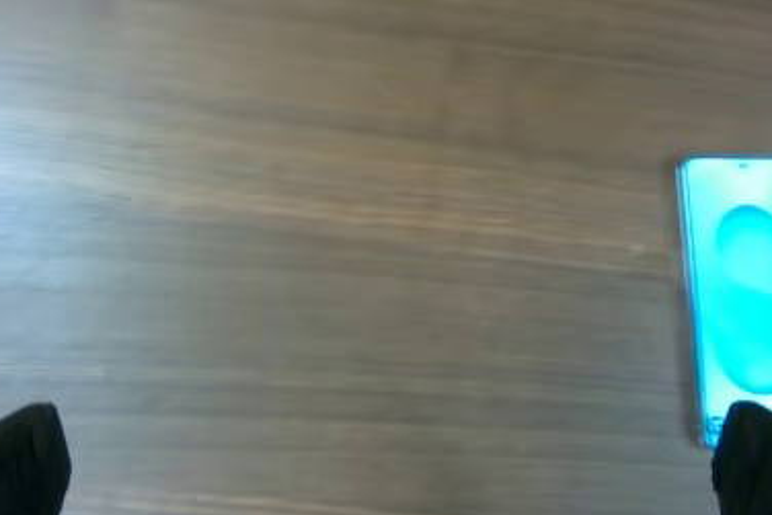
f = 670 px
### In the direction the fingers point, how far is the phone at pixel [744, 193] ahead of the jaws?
Estimated 9.4 inches.

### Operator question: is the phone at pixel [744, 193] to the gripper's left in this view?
No

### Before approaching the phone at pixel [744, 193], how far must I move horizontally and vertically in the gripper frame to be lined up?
Move 7.1 inches to the right and 2.8 inches down.

